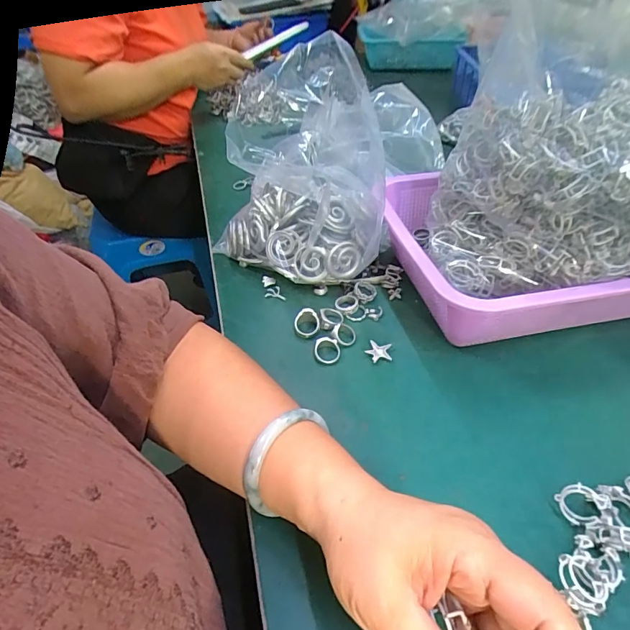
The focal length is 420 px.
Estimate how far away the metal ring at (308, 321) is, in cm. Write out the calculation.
Opposite edges: (307, 307), (307, 339)
True size ≈ 3.0 cm
Size in pixels = 339 − 307 = 32 px
Depth = focal length × true size ÷ size in pixels = 420 × 3.0 ÷ 32 = 39.4 cm
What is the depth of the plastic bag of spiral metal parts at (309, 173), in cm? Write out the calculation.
Opposite edges: (328, 31), (301, 284)
True size ≈ 25.5 cm
Size in pixels = √((328 − 301)² + (284 − 31)²) = 254 px
Depth = focal length × true size ÷ size in pixels = 420 × 25.5 ÷ 254 = 42.2 cm
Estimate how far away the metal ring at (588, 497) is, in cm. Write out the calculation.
Opposite edges: (568, 485), (599, 520)
True size ≈ 3.1 cm
Size in pixels = √((599 − 568)² + (520 − 485)²) = 47 px
Depth = focal length × true size ÷ size in pixels = 420 × 3.1 ÷ 47 = 27.7 cm
